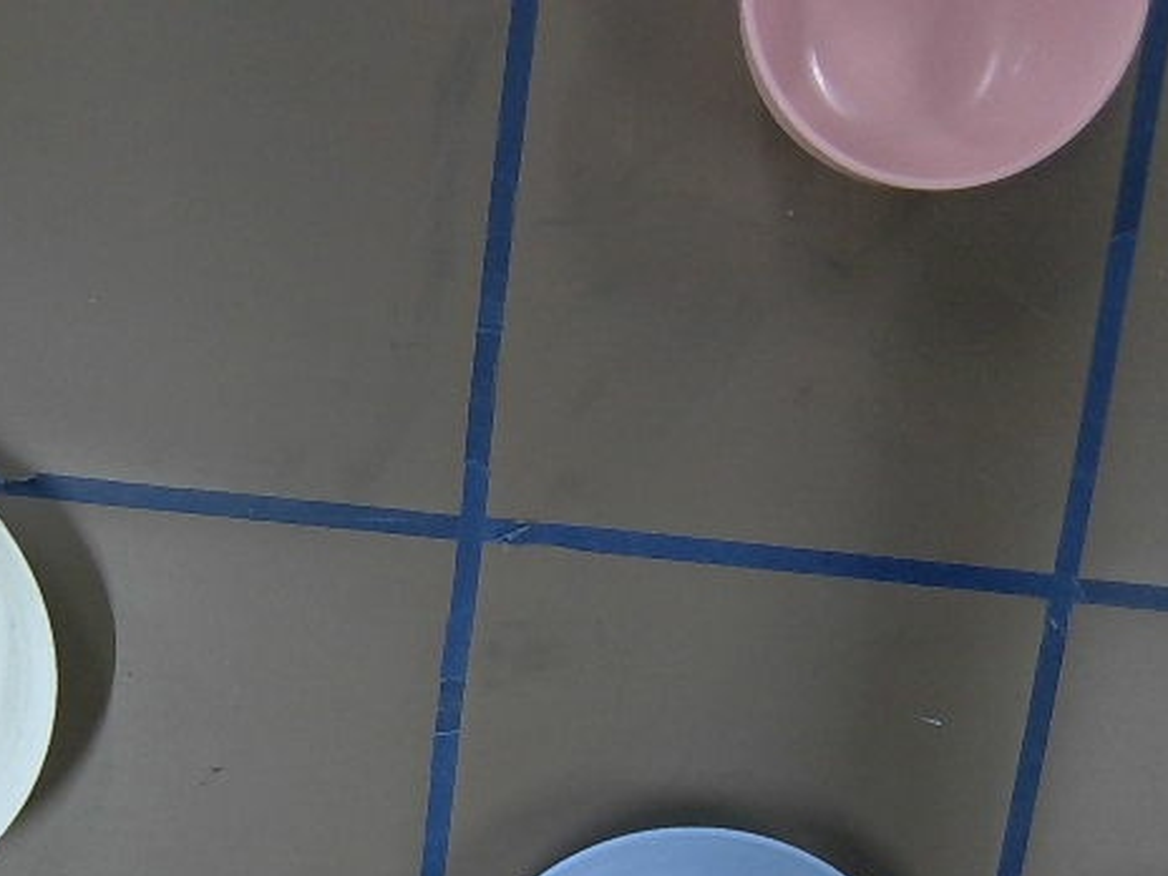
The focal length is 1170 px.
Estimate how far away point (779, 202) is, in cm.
44.9
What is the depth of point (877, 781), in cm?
48.1
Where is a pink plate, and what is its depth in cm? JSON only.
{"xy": [917, 94], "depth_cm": 43.3}
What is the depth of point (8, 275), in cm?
45.8
